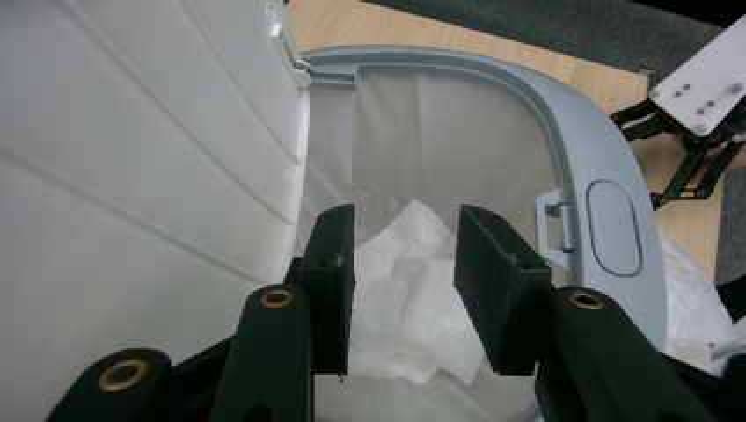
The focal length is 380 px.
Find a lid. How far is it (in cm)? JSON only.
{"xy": [153, 104], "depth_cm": 10.4}
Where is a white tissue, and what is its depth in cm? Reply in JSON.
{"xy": [412, 336], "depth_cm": 19.0}
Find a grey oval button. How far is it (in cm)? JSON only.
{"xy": [614, 238], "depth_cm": 15.4}
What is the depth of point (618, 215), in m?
0.158
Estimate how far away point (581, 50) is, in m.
1.340
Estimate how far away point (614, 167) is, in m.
0.167
